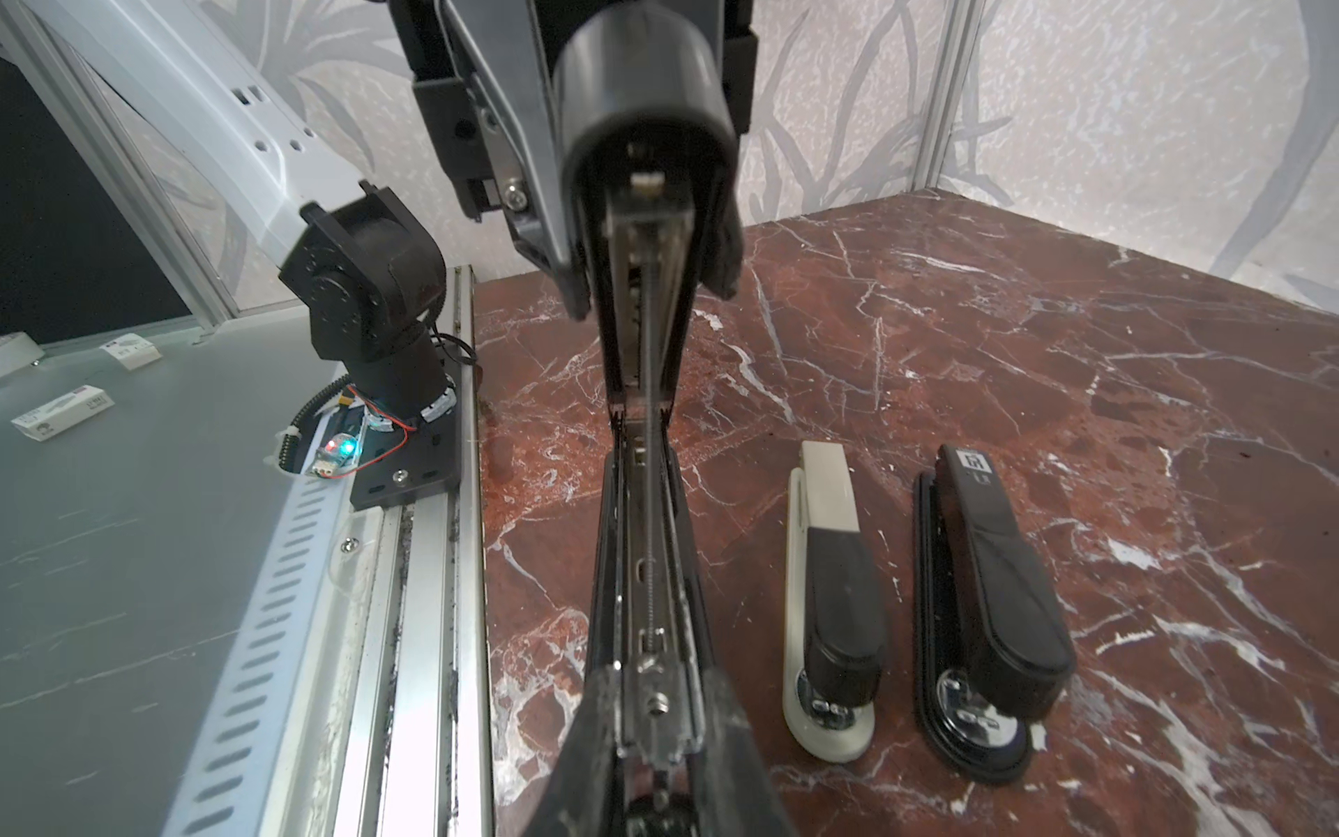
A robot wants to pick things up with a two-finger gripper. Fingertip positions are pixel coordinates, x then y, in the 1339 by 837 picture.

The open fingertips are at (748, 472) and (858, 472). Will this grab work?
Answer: No

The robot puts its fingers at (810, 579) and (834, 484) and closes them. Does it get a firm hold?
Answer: No

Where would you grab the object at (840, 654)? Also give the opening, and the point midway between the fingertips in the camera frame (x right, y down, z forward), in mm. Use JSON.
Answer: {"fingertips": [[767, 532], [894, 580]], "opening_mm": 62, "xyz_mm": [88, 63, 238]}

